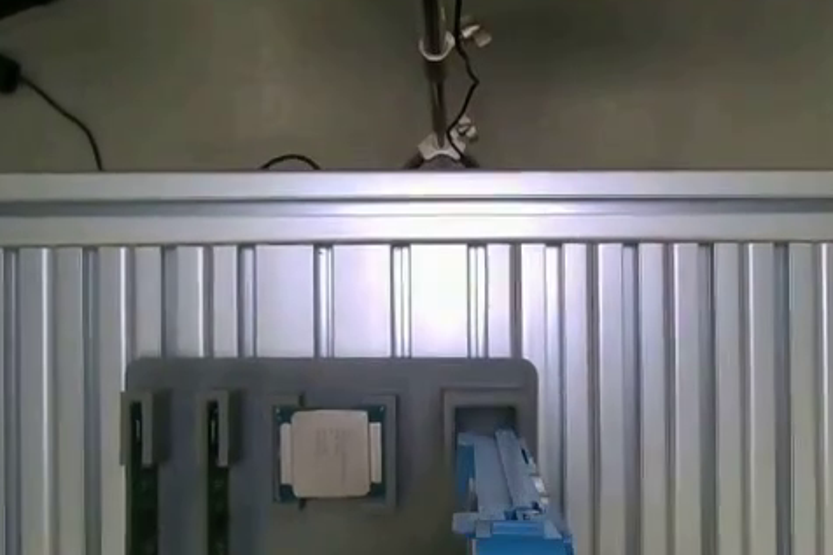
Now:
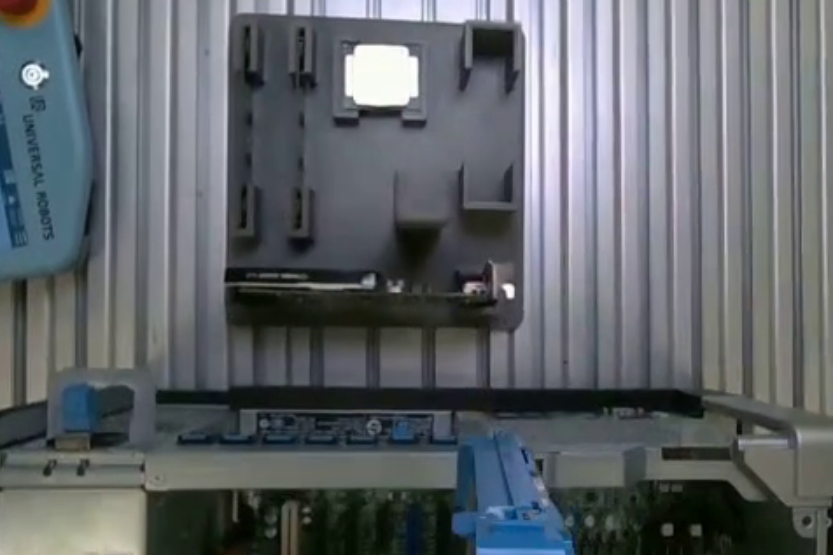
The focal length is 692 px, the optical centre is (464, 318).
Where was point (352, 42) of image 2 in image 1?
[289, 408]
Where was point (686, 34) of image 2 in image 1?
[768, 348]
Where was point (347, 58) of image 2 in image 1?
[283, 429]
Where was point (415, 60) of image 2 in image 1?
[378, 427]
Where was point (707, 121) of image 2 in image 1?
[799, 472]
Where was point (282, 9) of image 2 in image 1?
[198, 348]
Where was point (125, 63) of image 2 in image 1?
out of view
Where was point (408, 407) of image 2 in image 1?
out of view
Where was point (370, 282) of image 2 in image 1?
out of view
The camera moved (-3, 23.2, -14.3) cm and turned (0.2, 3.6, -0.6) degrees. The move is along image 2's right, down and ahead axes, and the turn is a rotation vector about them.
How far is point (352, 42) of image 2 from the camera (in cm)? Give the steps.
Match in image 1: (289, 408)
Lens distortion: small
With the camera's turn undone = (289, 408) rotated by (-0.2, -3.6, 0.6) degrees = (241, 410)
Parallax in y = 410 - 42 = 368 px
Pixels from centre = 410 - 318 = 92 px
Depth = (focal length · move down - pixels from centre · move ahead) / parallax = (692 · 23.2 - 92 · (-14.3)) / 368 = (16054.4 - (-1315.6)) / 368 = 17370 / 368 = 47.2 cm
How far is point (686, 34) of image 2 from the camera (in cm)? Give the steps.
Match in image 1: (768, 348)
Lens distortion: small
With the camera's turn undone = (768, 348) rotated by (-0.2, -3.6, 0.6) degrees = (717, 353)
Parallax in y = 353 - 34 = 319 px
Pixels from centre = 353 - 318 = 35 px
Depth = (focal length · move down - pixels from centre · move ahead) / parallax = (692 · 23.2 - 35 · (-14.3)) / 319 = (16054.4 - (-500.5)) / 319 = 16554.9 / 319 = 51.9 cm
